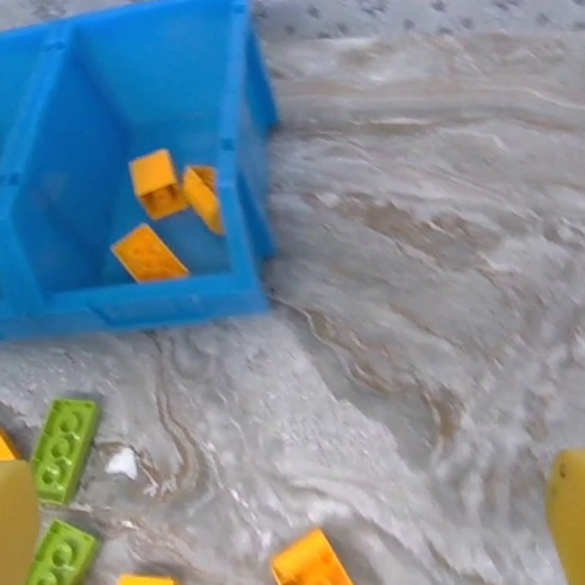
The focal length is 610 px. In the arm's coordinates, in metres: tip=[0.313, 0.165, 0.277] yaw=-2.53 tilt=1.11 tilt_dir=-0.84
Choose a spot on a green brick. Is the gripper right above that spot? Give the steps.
Green brick: pixel (70, 428)
Where the gripper would land: below the image
Gap right in the image: about -0.202 m
Gap up in the image: about 0.122 m
Image right, in the arm's axes = (cos(yaw), sin(yaw)) = (cos(-2.53), sin(-2.53)) = (-0.819, -0.574)
Image up, in the arm's axes = (-sin(yaw), cos(yaw)) = (0.574, -0.819)
Move = gap right * image right + gap up * image up = -0.202 * (-0.819, -0.574) + 0.122 * (0.574, -0.819) = (0.235, 0.016) m
New position = tip + move = (0.313, 0.165) + (0.235, 0.016) = (0.548, 0.181) m
Length of the move = sqrt(0.235^2 + 0.016^2) = 0.236 m
Lined up (within 0.02 m)? 0.236 >= 0.02, so no
